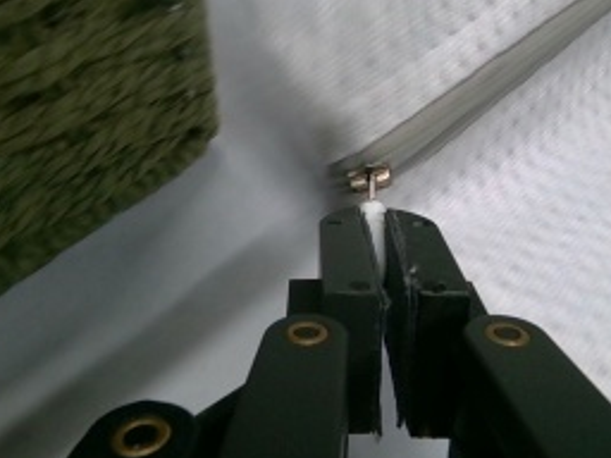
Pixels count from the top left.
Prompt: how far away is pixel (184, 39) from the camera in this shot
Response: 0.096 metres

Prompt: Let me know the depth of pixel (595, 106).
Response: 0.155 metres

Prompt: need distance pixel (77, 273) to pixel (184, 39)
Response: 0.055 metres

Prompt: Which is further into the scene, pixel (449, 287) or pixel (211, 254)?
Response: pixel (211, 254)

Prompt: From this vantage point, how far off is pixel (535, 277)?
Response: 0.127 metres

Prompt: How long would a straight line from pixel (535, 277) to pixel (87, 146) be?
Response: 0.106 metres

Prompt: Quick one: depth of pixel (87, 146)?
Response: 0.097 metres

